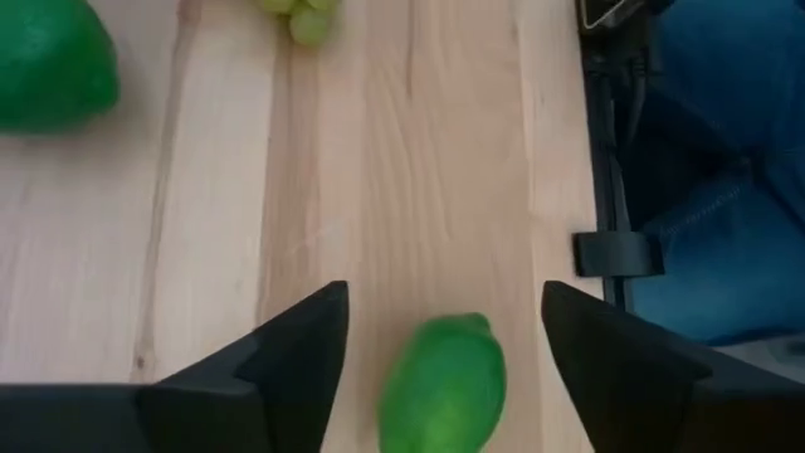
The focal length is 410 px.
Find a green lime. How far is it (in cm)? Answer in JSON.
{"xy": [443, 398], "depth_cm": 15.1}
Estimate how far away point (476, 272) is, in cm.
21.1
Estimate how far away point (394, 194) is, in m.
0.21
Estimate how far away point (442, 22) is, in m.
0.23
